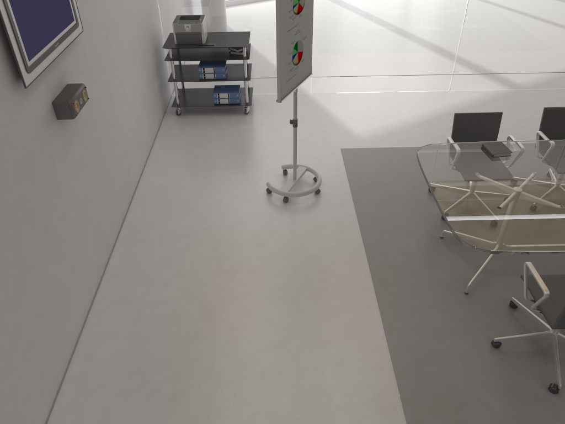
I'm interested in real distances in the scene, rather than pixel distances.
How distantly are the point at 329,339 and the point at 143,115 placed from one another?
3175 mm

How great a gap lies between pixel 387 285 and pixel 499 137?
2855 mm

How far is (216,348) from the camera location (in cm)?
327

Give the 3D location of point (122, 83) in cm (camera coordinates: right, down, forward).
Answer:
(-146, -117, 445)

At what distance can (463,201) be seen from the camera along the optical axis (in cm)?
335

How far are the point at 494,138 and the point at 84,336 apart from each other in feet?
12.2

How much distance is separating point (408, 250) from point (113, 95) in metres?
2.82

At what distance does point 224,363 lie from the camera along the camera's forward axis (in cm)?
317

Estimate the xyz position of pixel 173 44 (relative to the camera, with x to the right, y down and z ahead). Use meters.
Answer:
(-1.26, -1.92, 5.64)

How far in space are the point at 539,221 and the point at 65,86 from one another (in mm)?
3208

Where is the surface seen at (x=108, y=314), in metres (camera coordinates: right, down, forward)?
(-1.25, 0.74, 3.51)

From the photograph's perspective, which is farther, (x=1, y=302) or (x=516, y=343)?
(x=516, y=343)

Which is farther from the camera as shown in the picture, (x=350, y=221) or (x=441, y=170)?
(x=350, y=221)

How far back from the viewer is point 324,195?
185 inches

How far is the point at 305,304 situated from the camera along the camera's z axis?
3576 millimetres

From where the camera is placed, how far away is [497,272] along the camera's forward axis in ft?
12.5

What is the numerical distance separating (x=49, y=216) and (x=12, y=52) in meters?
0.96

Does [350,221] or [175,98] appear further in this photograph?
[175,98]

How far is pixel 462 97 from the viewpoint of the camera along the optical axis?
646 centimetres

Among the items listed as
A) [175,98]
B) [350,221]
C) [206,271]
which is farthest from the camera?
[175,98]

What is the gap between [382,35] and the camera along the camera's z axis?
20.2 feet

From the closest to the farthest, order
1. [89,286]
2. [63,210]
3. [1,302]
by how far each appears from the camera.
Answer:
[1,302], [63,210], [89,286]

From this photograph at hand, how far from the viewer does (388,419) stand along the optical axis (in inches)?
112
